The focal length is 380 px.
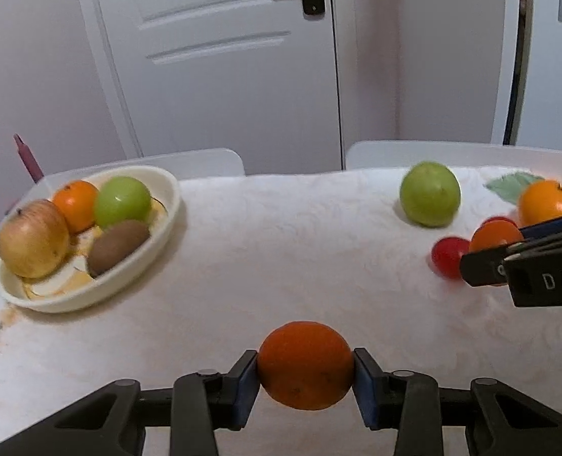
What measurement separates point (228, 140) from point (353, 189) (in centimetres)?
104.2

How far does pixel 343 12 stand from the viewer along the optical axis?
38.92 inches

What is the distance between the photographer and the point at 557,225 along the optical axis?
6.30 inches

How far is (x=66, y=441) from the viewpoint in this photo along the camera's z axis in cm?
5.9

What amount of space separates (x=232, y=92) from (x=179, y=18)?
317 millimetres

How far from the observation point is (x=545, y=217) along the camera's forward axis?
0.795ft

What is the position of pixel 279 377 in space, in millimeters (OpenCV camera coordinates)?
(-1, 54, 129)

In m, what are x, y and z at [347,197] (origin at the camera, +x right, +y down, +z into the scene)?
(0.060, -0.028, 0.342)

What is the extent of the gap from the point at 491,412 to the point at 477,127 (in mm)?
464

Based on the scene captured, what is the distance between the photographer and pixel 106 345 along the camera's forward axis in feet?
0.79

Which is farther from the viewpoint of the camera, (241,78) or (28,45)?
(241,78)

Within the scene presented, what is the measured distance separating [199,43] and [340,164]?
64.8 cm

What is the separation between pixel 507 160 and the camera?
0.33 metres

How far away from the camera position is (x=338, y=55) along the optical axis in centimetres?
107.7

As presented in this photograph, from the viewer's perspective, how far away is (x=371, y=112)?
1.19 metres

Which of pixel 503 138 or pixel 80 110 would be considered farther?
pixel 80 110

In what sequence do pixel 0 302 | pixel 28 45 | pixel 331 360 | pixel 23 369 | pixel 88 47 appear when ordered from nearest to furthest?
1. pixel 331 360
2. pixel 23 369
3. pixel 0 302
4. pixel 28 45
5. pixel 88 47

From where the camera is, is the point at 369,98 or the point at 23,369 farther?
the point at 369,98

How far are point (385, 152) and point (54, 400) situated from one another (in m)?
0.35

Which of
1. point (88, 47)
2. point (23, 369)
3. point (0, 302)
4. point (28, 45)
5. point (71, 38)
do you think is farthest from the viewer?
point (88, 47)

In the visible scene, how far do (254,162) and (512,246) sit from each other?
126.9cm

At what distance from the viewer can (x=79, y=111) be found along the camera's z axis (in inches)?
43.06

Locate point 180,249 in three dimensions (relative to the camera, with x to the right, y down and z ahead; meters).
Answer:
(-0.086, 0.017, 0.316)
